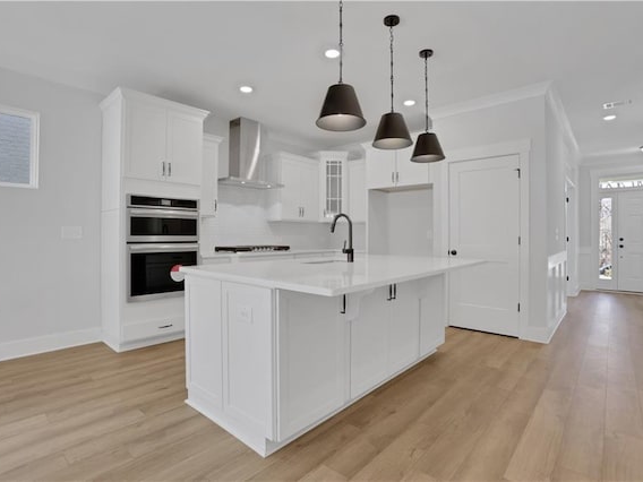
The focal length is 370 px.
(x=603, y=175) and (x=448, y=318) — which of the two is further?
(x=603, y=175)

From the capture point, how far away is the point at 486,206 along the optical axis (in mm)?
4092

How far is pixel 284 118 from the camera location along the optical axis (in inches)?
193

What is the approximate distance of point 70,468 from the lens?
1.74 meters

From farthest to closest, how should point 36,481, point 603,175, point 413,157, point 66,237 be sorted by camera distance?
point 603,175, point 66,237, point 413,157, point 36,481

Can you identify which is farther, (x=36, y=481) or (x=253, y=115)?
(x=253, y=115)

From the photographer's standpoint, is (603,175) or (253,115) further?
(603,175)

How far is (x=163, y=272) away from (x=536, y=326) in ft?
12.8

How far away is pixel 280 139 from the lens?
18.8ft

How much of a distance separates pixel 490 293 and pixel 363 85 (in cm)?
266

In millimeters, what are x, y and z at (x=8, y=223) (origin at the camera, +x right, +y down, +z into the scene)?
(-2804, -157, 3319)

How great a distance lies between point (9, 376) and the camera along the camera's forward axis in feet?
9.52

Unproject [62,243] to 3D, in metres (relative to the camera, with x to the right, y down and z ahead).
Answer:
(-2.54, 0.03, 3.63)

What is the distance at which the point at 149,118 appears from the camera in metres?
3.61

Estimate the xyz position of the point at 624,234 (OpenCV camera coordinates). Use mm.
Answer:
(5919, -122, 7038)

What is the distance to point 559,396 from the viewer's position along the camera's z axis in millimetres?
2468

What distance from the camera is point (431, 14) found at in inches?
101

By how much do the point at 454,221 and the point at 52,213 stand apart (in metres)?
4.25

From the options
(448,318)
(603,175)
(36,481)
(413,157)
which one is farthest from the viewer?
(603,175)

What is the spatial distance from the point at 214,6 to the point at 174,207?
1.99m

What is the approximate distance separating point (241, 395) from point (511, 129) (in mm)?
3741

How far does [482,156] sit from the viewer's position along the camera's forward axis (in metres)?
4.07

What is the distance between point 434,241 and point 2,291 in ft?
14.5
